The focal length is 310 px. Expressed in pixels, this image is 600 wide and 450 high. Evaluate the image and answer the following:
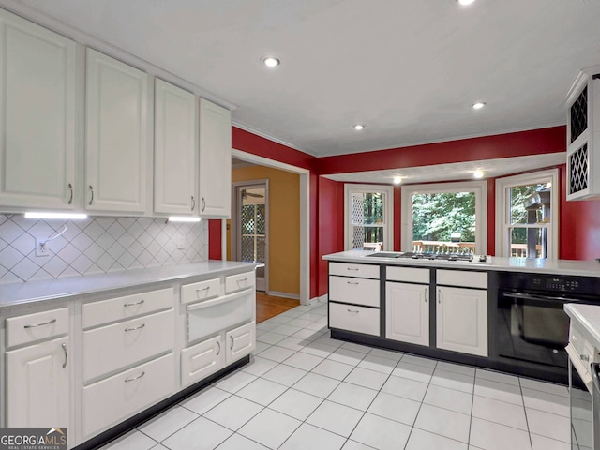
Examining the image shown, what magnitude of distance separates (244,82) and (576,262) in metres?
3.34

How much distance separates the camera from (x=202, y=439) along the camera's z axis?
1850 mm

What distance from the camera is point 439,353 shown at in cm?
296

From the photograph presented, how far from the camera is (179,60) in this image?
2133mm

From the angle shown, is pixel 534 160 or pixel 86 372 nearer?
pixel 86 372

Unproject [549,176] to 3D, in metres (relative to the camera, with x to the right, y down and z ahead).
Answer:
(3.22, -0.62, 4.00)

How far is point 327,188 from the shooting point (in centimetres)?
526

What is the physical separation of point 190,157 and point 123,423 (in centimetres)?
192

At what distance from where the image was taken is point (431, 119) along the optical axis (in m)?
3.25

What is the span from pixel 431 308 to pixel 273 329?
1874 millimetres

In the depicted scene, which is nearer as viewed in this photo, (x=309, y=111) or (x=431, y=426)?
(x=431, y=426)

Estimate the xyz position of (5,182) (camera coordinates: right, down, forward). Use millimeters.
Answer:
(-1504, -218, 1580)

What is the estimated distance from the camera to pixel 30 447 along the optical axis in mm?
1491

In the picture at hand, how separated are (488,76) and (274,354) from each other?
3.02 m

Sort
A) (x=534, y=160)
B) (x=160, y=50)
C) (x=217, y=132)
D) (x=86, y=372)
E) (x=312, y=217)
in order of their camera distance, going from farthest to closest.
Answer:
1. (x=312, y=217)
2. (x=534, y=160)
3. (x=217, y=132)
4. (x=160, y=50)
5. (x=86, y=372)

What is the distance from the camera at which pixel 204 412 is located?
2111 millimetres

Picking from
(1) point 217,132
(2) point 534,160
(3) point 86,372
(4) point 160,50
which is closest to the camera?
(3) point 86,372

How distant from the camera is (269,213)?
18.1ft

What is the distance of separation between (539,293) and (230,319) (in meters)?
2.55

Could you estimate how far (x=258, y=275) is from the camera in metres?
5.83

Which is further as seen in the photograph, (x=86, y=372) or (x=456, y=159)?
(x=456, y=159)

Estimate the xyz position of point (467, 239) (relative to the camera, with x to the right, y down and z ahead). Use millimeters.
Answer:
(2852, 248, 5277)

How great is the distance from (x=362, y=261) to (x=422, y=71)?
1829 mm
